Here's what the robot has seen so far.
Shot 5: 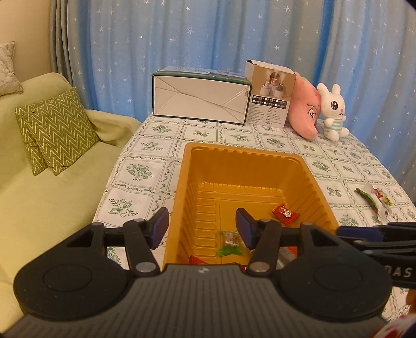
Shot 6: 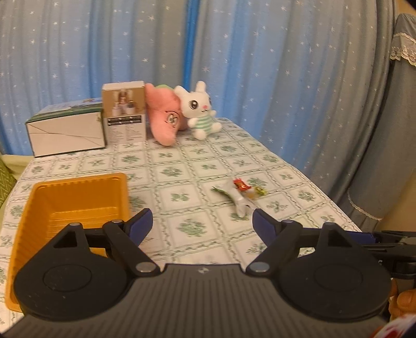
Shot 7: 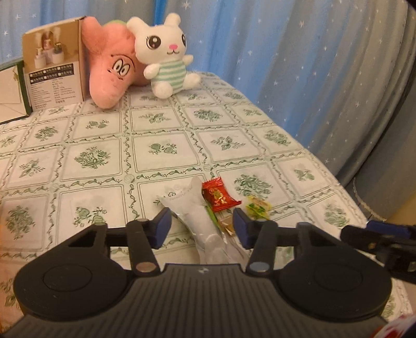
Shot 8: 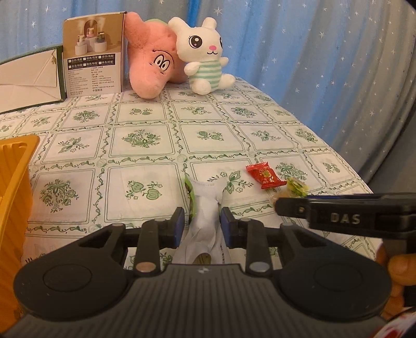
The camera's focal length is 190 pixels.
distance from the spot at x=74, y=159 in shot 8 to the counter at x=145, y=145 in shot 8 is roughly 99 mm
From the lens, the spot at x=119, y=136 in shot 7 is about 274 mm away.
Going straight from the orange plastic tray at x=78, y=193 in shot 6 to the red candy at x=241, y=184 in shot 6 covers 360 mm.
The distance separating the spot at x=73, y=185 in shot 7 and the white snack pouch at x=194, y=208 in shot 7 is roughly 150 mm.
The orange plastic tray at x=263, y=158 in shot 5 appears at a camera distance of 326 mm.
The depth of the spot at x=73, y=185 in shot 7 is 197 mm.
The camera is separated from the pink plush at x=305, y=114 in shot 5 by 530 mm.
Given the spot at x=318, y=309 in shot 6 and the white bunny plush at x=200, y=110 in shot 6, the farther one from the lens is the white bunny plush at x=200, y=110 in shot 6.
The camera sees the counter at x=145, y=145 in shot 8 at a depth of 250 mm.
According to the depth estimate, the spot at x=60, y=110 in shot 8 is 299 mm from the camera.
